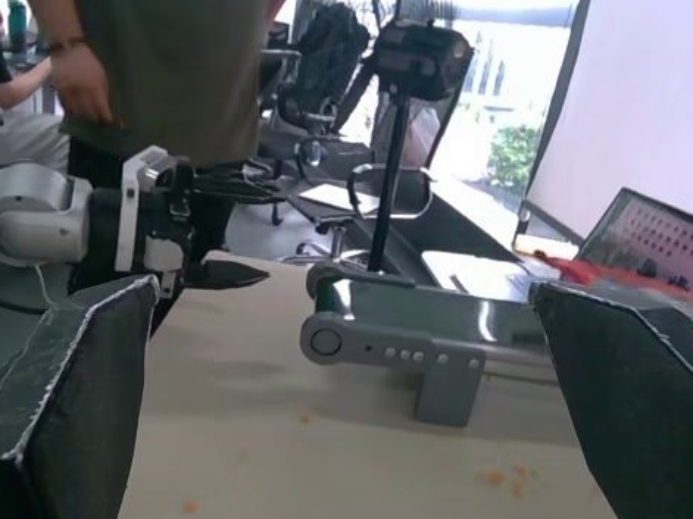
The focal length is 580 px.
Question: What's the camera's distance to the spot at pixel (58, 312)?
1) 0.075 m
2) 0.051 m
Answer: 1

Question: Can you tell how far the spot at pixel (646, 94) is from the camera?
1) 1.867 m
2) 1.171 m
Answer: 2

Question: Could you estimate how much farther the spot at pixel (250, 133) is from the camera than the spot at pixel (471, 358)?
1) 0.420 m
2) 0.204 m
3) 0.293 m
4) 0.603 m
Answer: 4

